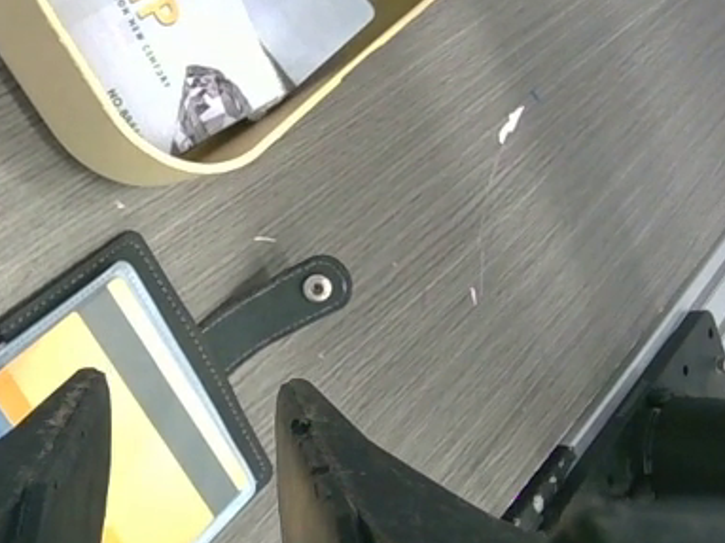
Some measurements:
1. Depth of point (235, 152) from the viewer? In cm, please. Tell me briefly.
In this image, the depth of point (235, 152) is roughly 25 centimetres.
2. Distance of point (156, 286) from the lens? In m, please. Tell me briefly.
Point (156, 286) appears at a camera distance of 0.26 metres.
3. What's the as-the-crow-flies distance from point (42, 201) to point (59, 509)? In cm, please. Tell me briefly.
Between point (42, 201) and point (59, 509), the distance is 17 centimetres.
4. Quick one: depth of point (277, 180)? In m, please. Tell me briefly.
The distance from the camera to point (277, 180) is 0.31 metres.
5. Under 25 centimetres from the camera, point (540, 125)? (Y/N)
N
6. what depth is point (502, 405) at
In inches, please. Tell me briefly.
From the lens, point (502, 405) is about 16 inches away.
